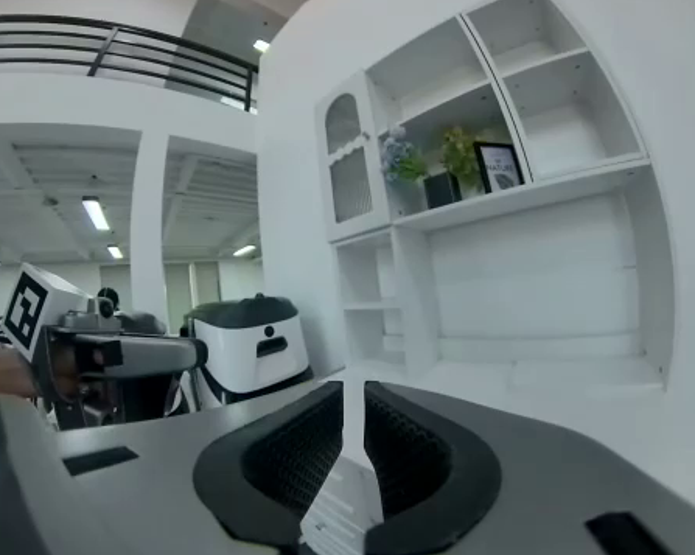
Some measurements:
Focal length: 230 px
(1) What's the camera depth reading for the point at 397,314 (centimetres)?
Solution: 101.1
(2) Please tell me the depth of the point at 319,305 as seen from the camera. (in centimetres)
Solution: 138.7
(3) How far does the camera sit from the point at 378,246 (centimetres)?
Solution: 103.0
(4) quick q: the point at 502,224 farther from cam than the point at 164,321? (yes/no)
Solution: No.
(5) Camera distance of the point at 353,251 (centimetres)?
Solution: 97.2
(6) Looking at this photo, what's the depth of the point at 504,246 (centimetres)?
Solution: 68.3
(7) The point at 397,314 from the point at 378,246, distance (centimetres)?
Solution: 31.4
